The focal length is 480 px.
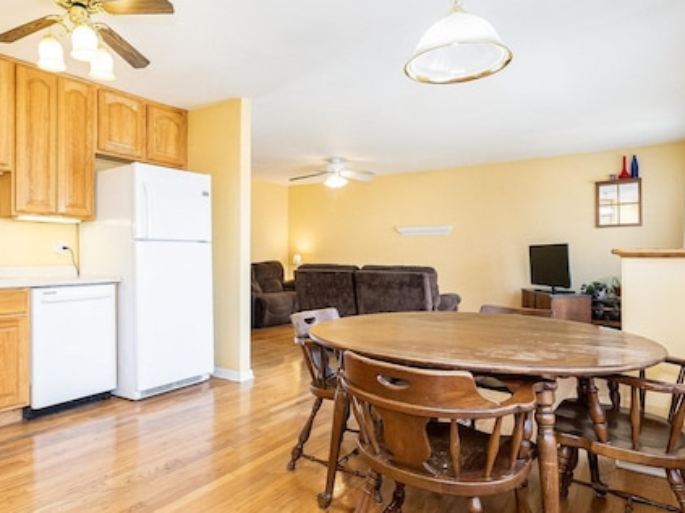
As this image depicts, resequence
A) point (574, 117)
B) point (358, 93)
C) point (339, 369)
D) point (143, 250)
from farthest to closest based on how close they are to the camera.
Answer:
point (574, 117), point (358, 93), point (143, 250), point (339, 369)

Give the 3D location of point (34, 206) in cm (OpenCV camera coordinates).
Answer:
(-212, -34, 304)

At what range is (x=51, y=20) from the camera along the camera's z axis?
2.10 m

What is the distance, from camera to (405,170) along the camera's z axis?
7413 millimetres

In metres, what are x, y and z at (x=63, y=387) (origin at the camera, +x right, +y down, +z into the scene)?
(-1.82, 0.86, 2.90)

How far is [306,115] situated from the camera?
4.44 meters

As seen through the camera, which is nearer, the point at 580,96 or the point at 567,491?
the point at 567,491

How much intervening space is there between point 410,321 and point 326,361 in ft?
1.48

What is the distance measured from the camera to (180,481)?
211 centimetres

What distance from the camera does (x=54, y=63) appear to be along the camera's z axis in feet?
6.86

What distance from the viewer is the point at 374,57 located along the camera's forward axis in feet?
10.5

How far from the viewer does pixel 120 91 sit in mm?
3548

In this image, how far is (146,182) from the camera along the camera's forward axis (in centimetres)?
327

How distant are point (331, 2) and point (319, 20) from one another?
7.4 inches

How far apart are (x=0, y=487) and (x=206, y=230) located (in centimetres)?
220

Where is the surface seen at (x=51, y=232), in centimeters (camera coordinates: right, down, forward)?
(-226, -19, 344)

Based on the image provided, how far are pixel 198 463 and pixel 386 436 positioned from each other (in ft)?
4.19

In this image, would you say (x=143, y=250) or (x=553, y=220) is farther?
(x=553, y=220)

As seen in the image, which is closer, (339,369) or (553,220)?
(339,369)

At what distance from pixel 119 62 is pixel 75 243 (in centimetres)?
146

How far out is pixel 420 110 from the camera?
4464 mm

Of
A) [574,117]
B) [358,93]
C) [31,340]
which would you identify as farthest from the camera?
[574,117]

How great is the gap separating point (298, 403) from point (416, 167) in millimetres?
4697
